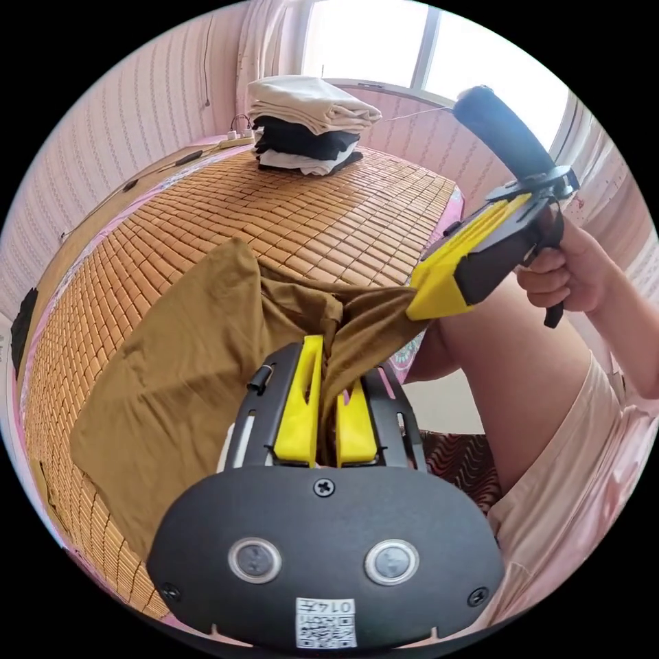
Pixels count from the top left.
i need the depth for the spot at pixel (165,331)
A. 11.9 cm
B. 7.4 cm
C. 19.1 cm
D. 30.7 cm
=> C
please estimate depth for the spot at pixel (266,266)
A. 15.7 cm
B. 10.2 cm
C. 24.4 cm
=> C
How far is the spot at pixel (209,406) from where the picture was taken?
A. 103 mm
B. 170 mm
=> B
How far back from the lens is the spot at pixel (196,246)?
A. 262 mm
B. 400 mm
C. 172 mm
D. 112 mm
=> A
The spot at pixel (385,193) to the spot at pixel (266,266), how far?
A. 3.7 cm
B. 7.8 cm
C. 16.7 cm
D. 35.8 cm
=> D
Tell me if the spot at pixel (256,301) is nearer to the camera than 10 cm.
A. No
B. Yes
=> A
